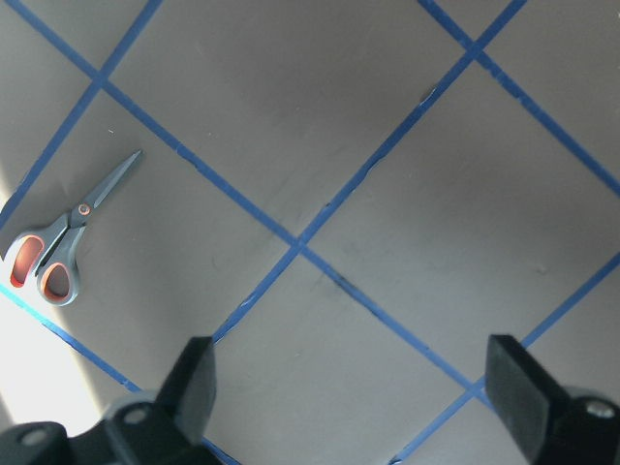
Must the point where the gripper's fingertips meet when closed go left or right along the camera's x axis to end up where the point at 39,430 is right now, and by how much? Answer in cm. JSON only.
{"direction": "left", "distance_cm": 6.7}

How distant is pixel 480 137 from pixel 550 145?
0.212ft

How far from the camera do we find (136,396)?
19.16 inches

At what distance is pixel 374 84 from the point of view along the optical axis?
40.5 cm

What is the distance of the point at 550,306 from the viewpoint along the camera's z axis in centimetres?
44.4

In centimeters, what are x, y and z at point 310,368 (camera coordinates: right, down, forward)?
(-0.8, 14.3, 47.0)

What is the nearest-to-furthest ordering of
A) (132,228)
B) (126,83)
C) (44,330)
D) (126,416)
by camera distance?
(126,416)
(126,83)
(132,228)
(44,330)

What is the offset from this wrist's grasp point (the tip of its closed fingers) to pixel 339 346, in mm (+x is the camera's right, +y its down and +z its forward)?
(11, 79, 304)

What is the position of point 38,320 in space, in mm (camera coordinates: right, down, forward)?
(-292, 93, 471)

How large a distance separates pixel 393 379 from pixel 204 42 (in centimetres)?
37.5

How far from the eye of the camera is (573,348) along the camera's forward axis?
0.454m

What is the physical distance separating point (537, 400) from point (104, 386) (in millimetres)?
487

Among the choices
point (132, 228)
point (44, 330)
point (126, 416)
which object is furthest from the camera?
point (44, 330)

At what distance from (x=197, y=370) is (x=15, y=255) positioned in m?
0.424

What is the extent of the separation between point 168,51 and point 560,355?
47.8 cm

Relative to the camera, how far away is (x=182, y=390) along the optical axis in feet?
0.359

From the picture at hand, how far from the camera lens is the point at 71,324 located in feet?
1.544

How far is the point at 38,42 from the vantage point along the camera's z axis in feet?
1.346

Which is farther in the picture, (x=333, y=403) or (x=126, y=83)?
(x=333, y=403)

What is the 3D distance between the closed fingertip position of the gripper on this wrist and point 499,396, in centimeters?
5.0

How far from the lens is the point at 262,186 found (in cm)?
43.0

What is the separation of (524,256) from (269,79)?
29.1 centimetres

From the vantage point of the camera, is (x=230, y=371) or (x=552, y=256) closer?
(x=552, y=256)

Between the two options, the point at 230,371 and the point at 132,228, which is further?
the point at 230,371

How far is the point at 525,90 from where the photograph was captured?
1.316 feet

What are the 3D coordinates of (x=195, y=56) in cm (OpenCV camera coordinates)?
(-11.0, -15.7, 40.7)

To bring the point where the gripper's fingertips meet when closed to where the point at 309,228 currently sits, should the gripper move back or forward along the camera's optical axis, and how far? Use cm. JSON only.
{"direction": "forward", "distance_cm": 27.8}
